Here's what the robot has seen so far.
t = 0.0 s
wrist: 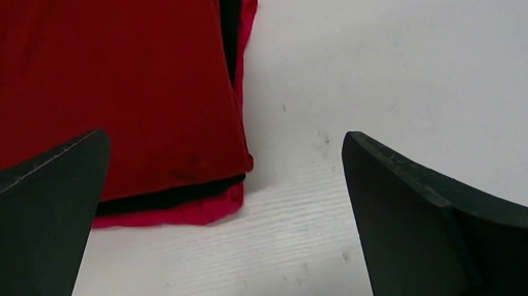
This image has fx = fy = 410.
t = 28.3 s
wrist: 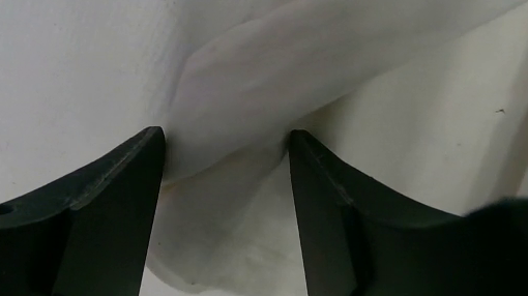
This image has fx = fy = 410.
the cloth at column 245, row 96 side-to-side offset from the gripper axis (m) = right 0.007
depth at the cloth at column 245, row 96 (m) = 0.146
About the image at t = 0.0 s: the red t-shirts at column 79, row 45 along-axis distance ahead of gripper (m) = 0.136
